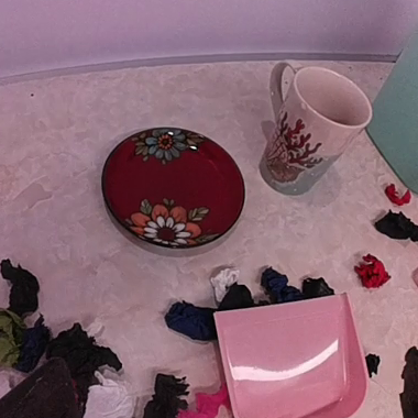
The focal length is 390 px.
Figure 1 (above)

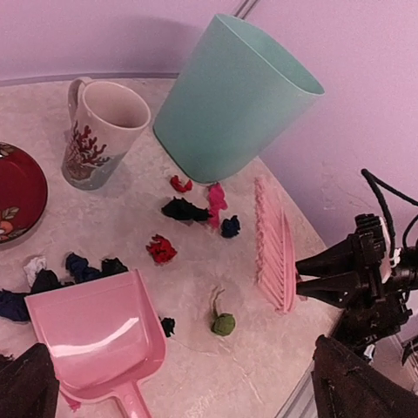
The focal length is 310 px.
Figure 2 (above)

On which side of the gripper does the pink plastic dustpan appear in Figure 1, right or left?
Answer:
right
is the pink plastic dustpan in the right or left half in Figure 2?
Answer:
left
